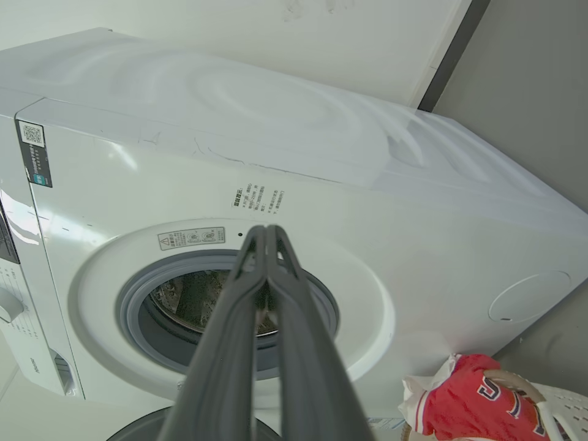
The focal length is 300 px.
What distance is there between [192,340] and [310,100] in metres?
0.519

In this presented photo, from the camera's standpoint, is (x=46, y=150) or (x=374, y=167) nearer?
(x=46, y=150)

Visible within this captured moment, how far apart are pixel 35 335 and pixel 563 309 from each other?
2.708ft

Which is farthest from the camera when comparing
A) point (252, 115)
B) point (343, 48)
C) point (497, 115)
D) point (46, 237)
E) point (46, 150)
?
point (343, 48)

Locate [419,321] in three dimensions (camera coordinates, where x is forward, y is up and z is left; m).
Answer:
(0.464, -0.147, -0.182)

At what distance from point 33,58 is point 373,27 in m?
0.726

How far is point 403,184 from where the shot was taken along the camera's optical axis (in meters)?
0.355

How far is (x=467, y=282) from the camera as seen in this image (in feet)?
1.377

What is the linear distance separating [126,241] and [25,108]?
0.168 metres

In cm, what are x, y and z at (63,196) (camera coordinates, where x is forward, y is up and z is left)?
(28.6, 2.5, 23.5)

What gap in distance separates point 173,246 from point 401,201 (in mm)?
267

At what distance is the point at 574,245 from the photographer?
0.401m

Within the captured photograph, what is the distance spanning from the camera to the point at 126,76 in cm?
38.6

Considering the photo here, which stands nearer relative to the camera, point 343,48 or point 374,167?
point 374,167

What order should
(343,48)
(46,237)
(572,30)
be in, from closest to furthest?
(46,237) → (572,30) → (343,48)

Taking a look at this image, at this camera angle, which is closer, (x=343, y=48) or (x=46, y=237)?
(x=46, y=237)

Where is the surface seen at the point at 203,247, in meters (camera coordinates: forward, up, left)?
(0.367, -0.032, 0.112)

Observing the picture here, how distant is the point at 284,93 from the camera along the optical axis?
1.811 ft

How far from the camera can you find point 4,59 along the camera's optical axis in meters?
0.316

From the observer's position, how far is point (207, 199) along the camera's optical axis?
0.991 ft

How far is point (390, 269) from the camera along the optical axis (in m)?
0.388

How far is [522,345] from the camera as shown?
53.5 cm

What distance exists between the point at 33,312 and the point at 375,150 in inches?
21.32
